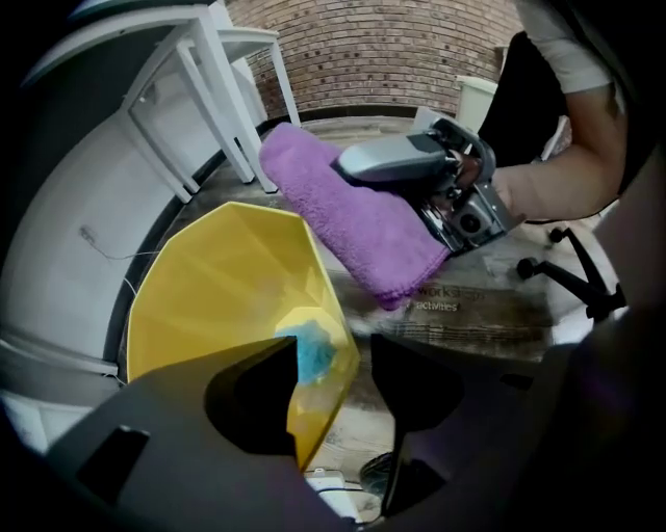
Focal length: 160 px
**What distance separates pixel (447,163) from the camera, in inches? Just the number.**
4.2

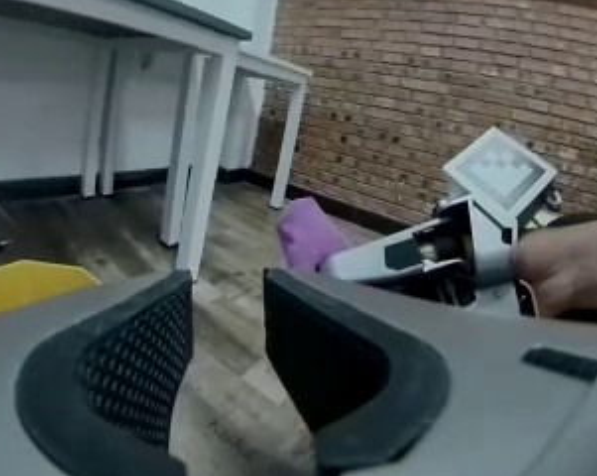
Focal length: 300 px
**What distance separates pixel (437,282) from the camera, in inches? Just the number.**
9.5

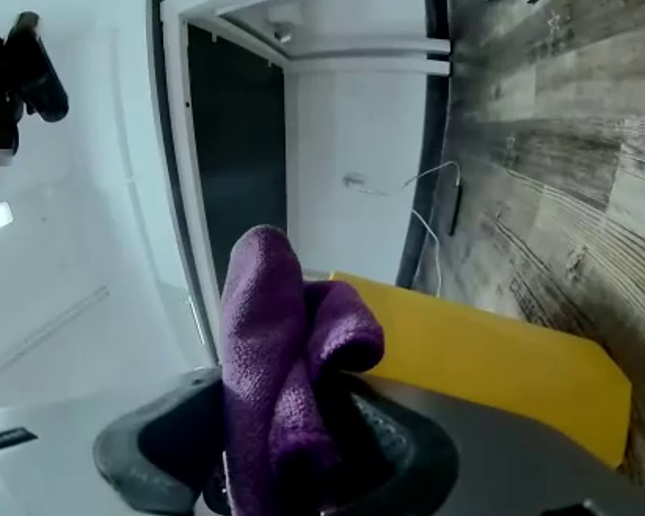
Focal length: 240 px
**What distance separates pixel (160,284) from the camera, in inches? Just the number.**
77.0

